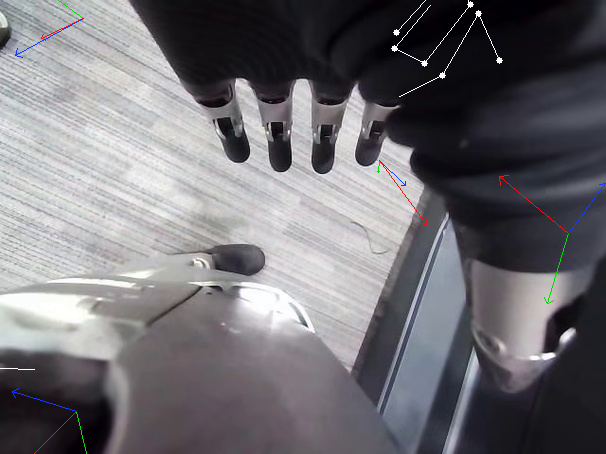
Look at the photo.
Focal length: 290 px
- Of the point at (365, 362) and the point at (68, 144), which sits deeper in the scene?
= point at (365, 362)
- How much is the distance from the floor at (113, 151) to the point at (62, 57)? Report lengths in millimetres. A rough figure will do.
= 180
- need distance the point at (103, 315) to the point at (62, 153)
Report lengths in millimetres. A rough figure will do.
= 542
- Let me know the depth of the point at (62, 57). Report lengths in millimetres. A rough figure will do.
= 493
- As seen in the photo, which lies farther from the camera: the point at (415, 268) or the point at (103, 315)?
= point at (415, 268)
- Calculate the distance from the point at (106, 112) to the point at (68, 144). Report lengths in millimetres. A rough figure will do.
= 84
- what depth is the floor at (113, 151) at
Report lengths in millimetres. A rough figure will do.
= 511
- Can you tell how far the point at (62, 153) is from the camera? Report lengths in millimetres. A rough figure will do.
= 492
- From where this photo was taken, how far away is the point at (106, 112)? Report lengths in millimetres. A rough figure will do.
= 510
